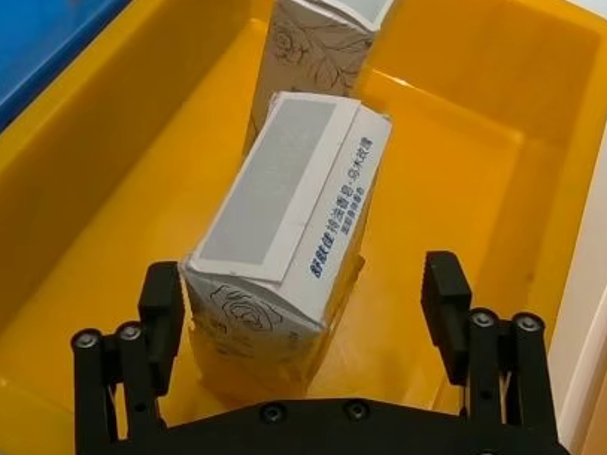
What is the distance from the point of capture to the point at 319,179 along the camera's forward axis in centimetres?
13.9

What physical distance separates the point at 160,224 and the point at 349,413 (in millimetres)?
152

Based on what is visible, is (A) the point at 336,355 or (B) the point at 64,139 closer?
(B) the point at 64,139

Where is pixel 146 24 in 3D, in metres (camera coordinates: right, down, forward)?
(-0.058, -0.076, 0.215)

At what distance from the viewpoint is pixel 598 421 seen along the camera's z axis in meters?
0.224

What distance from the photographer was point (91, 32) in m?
0.209

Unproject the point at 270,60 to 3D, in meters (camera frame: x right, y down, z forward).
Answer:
(-0.011, -0.055, 0.193)

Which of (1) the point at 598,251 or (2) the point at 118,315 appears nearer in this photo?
(2) the point at 118,315

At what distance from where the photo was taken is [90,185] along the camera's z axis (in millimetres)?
228

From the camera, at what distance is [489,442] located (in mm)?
110

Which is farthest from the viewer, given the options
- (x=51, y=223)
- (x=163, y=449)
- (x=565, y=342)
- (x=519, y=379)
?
(x=565, y=342)

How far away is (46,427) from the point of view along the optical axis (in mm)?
145

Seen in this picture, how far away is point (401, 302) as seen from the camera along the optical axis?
244 millimetres

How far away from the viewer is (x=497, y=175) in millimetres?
280

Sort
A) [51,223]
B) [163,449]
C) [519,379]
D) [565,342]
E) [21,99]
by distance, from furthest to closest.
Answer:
1. [565,342]
2. [51,223]
3. [21,99]
4. [519,379]
5. [163,449]

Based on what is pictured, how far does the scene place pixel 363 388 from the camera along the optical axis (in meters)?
0.226

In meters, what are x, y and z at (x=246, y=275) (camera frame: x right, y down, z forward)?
(-0.013, 0.011, 0.130)

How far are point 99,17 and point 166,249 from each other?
93 mm

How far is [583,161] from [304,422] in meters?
0.148

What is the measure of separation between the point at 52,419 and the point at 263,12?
22.8 cm

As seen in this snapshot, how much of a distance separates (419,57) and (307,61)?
116 millimetres

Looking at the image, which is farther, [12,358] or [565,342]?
[565,342]

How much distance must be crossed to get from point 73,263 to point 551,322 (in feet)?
0.574
